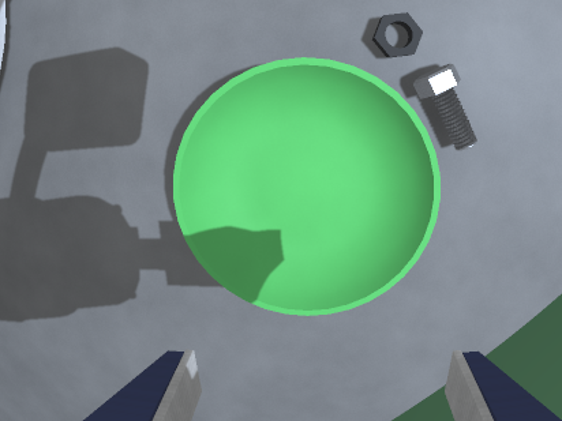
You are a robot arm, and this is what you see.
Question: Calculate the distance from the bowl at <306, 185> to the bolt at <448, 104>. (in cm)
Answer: 7.7cm

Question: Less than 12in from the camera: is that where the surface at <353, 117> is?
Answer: yes

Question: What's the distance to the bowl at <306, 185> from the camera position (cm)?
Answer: 19.6cm

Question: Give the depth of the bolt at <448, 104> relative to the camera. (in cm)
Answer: 16.9cm

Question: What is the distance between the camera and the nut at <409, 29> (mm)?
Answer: 165mm

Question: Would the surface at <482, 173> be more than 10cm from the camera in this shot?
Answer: yes

